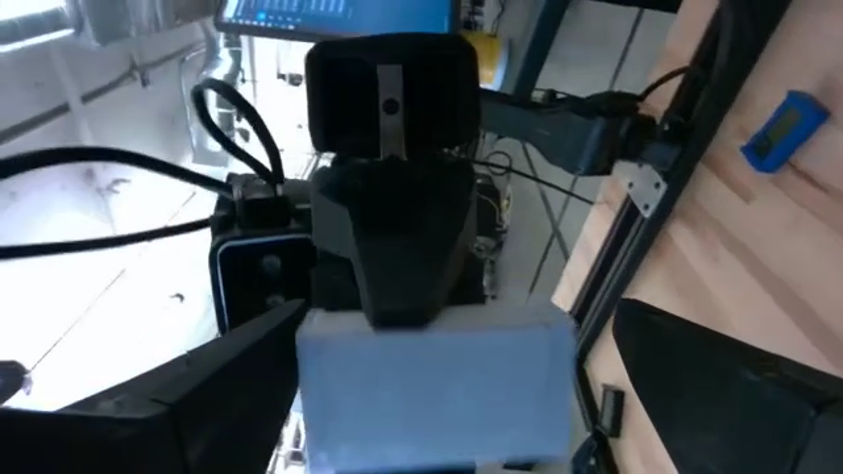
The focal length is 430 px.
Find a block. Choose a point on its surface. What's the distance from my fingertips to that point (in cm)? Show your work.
Where the fingertips would meet: at (465, 315), depth ≈ 11.0 cm
Block: at (435, 387), depth ≈ 9.1 cm
Forward = object depth - fingertip depth = 9.1 - 11.0 = -1.9 cm
Right of the fingertips ≈ -0.8 cm
Down from the fingertips ≈ 1.2 cm
Straight-line distance = sqrt(forward^2 + right^2 + down^2) = sqrt((-1.9)^2 + (-0.8)^2 + 1.2^2) = 2.4 cm
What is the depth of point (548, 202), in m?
3.233
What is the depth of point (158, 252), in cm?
363.7
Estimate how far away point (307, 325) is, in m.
0.092
